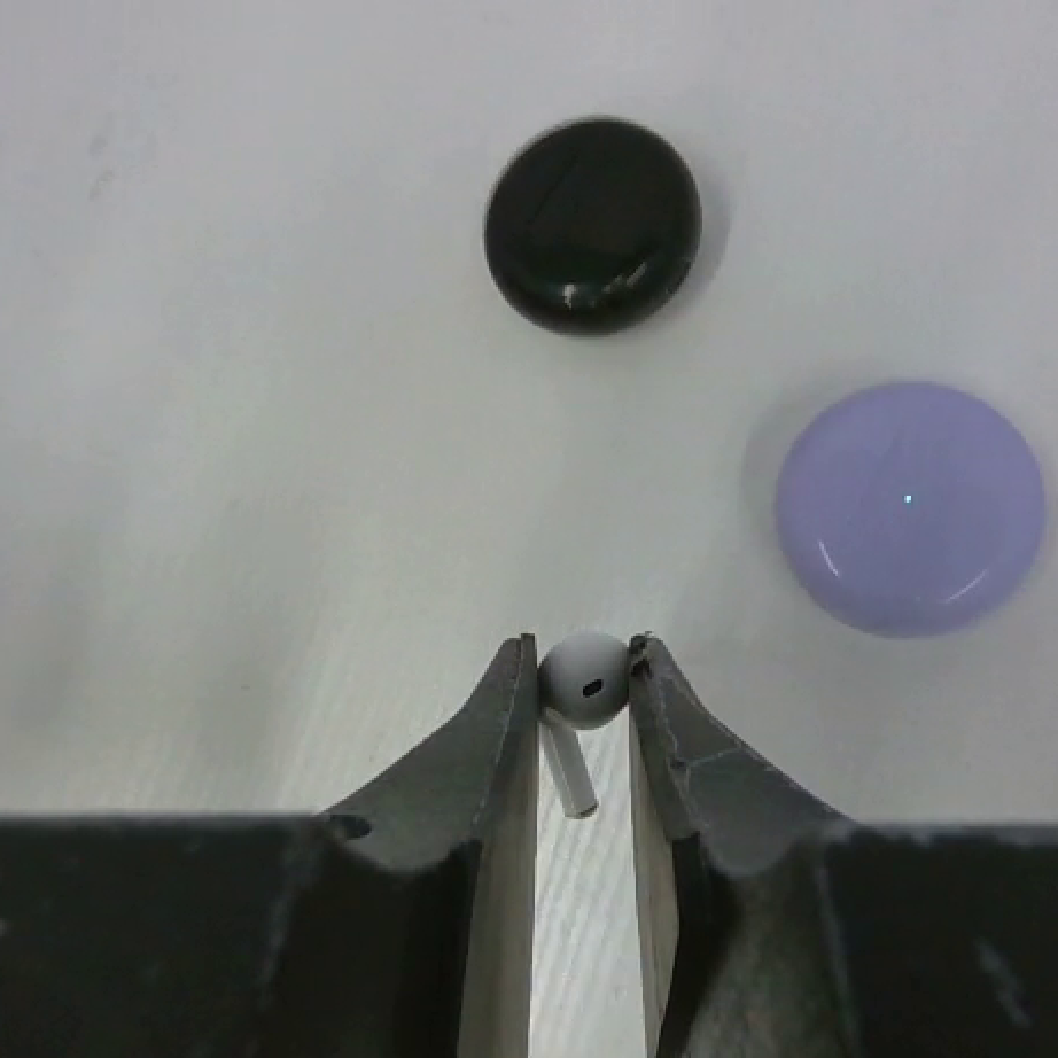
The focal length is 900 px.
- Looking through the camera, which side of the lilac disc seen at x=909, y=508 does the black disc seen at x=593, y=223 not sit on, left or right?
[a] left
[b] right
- [b] right
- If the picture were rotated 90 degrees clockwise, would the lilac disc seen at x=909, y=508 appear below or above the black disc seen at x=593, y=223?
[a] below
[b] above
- [a] below
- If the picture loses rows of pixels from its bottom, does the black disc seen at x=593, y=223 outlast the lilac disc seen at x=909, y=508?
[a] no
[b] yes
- [b] yes
